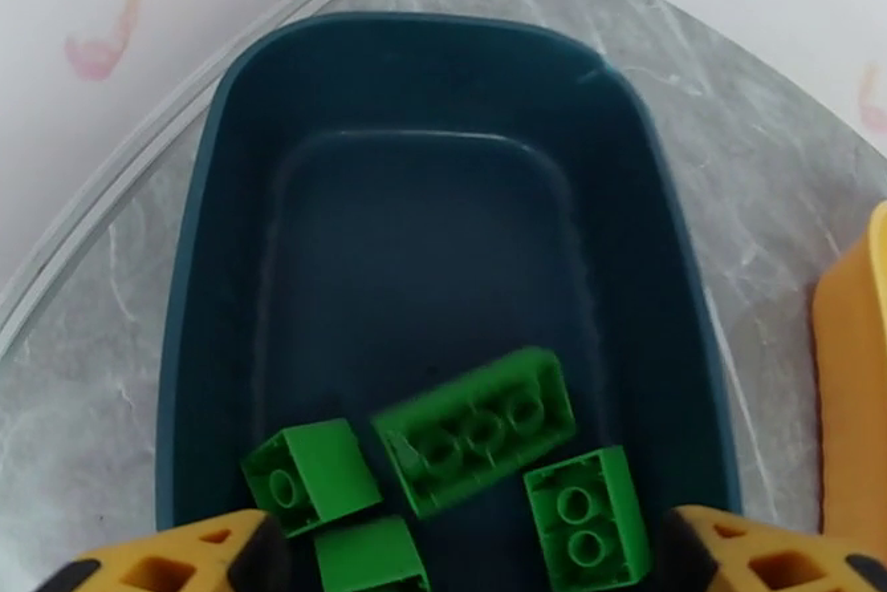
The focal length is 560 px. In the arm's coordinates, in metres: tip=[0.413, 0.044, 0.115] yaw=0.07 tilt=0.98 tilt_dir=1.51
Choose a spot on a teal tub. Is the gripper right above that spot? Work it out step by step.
Teal tub: at (226, 248)
Where the gripper would land: (424, 537)
Offset right in the image ≈ -0.076 m
Offset up in the image ≈ 0.089 m
Image right, in the arm's axes = (cos(yaw), sin(yaw)) = (cos(0.07), sin(0.07)) = (0.998, 0.070)
Image up, in the arm's axes = (-sin(yaw), cos(yaw)) = (-0.070, 0.998)
Move = offset right × image right + offset up × image up = -0.076 × (0.998, 0.070) + 0.089 × (-0.070, 0.998) = (-0.082, 0.084) m
New position = tip + move = (0.413, 0.044) + (-0.082, 0.084) = (0.331, 0.128) m
Distance to move = √((-0.082)² + 0.084²) = 0.117 m
Lined up (within 0.02 m)? 0.117 ≥ 0.02, so no
